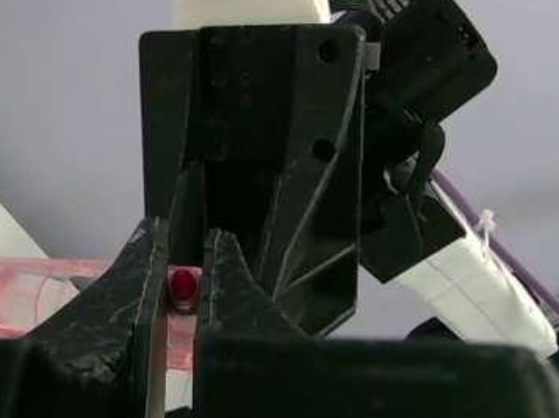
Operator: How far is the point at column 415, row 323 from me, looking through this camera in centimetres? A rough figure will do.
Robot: I'd say 84 centimeters.
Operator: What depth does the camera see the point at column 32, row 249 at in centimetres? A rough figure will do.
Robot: 73 centimeters or so.
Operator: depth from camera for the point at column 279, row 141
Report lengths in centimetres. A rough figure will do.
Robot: The depth is 22 centimeters.
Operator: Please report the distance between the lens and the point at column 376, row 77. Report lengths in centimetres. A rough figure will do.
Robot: I'd say 29 centimeters.
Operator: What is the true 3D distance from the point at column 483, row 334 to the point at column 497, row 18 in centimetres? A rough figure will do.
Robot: Best guess: 37 centimeters.
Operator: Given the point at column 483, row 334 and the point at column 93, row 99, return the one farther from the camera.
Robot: Probably the point at column 93, row 99.
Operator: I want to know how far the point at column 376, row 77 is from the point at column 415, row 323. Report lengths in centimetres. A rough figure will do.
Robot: They're about 61 centimeters apart.
